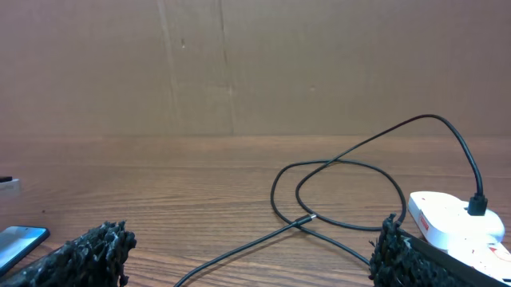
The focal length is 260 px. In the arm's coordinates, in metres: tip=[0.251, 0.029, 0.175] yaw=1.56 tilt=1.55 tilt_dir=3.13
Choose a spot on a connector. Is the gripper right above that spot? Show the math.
Connector: pixel (477, 203)
Spot straight below the gripper: below the image
Error right in the image ≈ 0.222 m
Error up in the image ≈ 0.142 m
Image right, in the arm's axes = (cos(yaw), sin(yaw)) = (cos(1.56), sin(1.56)) = (0.011, 1.000)
Image up, in the arm's axes = (-sin(yaw), cos(yaw)) = (-1.000, 0.011)
Move = error right × image right + error up × image up = 0.222 × (0.011, 1.000) + 0.142 × (-1.000, 0.011) = (-0.140, 0.224) m
Goal = tip + move = (0.251, 0.029) + (-0.140, 0.224) = (0.111, 0.253) m
Length of the move = √((-0.140)² + 0.224²) = 0.264 m
Lined up (within 0.02 m)? 0.264 ≥ 0.02, so no
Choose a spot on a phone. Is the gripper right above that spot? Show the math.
Phone: pixel (21, 238)
Spot straight below the gripper: below the image
Error right in the image ≈ -0.341 m
Error up in the image ≈ 0.195 m
Image right, in the arm's axes = (cos(yaw), sin(yaw)) = (cos(1.56), sin(1.56)) = (0.011, 1.000)
Image up, in the arm's axes = (-sin(yaw), cos(yaw)) = (-1.000, 0.011)
Move = error right × image right + error up × image up = -0.341 × (0.011, 1.000) + 0.195 × (-1.000, 0.011) = (-0.199, -0.339) m
Goal = tip + move = (0.251, 0.029) + (-0.199, -0.339) = (0.052, -0.310) m
Length of the move = √((-0.199)² + (-0.339)²) = 0.393 m
Lined up (within 0.02 m)? 0.393 ≥ 0.02, so no
